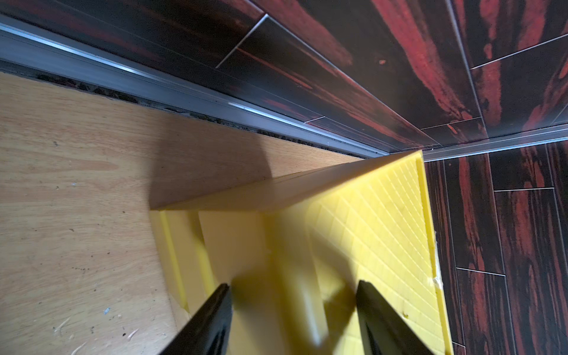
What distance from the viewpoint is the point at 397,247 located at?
0.442 ft

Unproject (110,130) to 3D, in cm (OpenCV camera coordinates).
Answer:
(-18.8, -4.8, 20.7)

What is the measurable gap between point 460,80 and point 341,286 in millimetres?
352

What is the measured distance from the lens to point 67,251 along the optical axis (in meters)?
0.178

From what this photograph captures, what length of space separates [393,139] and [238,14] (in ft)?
1.858

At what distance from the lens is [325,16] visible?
0.580ft

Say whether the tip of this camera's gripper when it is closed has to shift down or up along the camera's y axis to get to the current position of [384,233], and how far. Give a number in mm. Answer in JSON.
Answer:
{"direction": "up", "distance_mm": 19}

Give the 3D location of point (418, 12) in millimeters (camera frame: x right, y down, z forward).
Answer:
(113, -139, 176)

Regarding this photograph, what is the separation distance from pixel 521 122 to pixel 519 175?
0.661 feet

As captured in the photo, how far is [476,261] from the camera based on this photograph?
0.652m

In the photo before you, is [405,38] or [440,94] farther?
[440,94]

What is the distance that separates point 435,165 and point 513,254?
32.8 cm

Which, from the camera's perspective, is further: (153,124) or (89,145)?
(153,124)

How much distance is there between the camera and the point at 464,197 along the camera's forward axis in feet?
2.246

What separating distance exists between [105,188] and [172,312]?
146 millimetres

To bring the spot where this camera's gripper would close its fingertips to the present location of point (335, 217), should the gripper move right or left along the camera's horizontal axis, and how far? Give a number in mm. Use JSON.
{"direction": "right", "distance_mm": 19}

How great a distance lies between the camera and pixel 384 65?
0.815 feet

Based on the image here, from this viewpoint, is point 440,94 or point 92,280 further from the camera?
point 440,94

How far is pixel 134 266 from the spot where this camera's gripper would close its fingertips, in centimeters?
20.3

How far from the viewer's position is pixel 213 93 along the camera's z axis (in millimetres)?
298

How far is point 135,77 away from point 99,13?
0.231ft

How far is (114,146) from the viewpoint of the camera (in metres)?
0.208

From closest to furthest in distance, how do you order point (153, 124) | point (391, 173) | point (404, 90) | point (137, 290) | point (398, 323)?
point (398, 323)
point (391, 173)
point (137, 290)
point (153, 124)
point (404, 90)

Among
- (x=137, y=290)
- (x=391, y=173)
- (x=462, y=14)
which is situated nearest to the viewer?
(x=391, y=173)

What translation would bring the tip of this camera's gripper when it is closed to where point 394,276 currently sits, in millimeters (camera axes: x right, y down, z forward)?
(66, 8, 33)

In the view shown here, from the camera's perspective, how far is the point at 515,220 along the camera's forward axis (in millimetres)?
601

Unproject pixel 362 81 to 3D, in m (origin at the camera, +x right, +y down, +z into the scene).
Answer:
(0.101, -0.130, 0.281)
